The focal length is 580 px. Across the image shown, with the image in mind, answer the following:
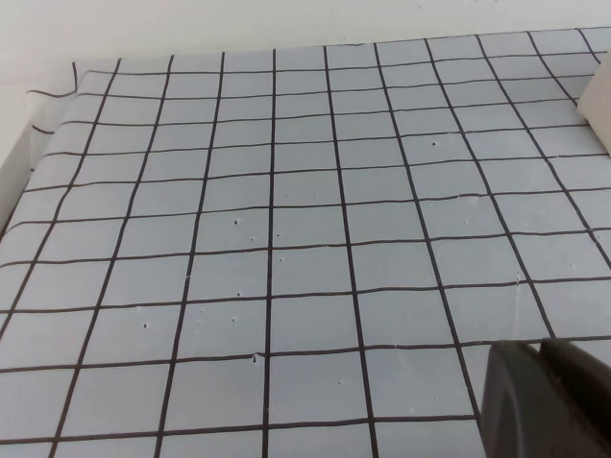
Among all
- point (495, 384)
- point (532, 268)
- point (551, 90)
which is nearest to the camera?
point (495, 384)

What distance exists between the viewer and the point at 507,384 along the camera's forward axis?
0.096m

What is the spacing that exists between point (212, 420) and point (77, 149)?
278 mm

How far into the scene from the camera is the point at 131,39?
565mm

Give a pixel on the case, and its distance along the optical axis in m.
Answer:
(603, 108), 0.422 m

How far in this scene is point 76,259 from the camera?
1.198 ft

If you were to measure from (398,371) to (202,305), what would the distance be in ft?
0.380

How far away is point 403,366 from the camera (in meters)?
0.292

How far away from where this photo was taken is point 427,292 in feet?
1.076

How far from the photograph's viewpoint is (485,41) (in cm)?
56.6

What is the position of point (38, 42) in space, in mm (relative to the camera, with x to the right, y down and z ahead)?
(-256, -179, 563)

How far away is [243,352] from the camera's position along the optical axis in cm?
30.3

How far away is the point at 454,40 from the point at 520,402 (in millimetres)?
539

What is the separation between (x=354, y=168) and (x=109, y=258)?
0.180 metres

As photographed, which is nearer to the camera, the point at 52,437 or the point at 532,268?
the point at 52,437

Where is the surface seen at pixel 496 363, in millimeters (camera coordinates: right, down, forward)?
(35, 24, 106)

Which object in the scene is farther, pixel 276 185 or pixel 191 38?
pixel 191 38

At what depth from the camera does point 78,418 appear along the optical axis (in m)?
0.280
